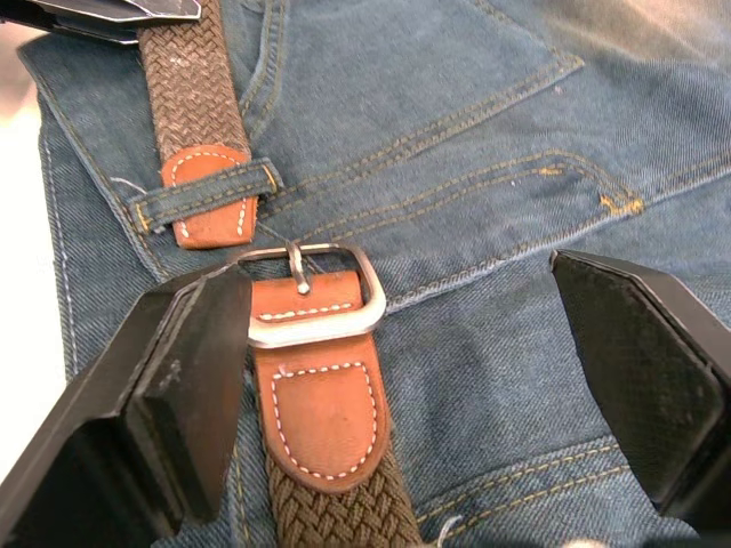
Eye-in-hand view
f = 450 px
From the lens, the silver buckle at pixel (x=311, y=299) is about 0.13 meters away.
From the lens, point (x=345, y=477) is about 0.10 meters away.
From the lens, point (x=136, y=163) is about 0.16 meters away.
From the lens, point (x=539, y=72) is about 0.24 meters away.
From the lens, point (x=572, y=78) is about 0.24 meters away.
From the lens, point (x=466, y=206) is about 0.17 meters away.
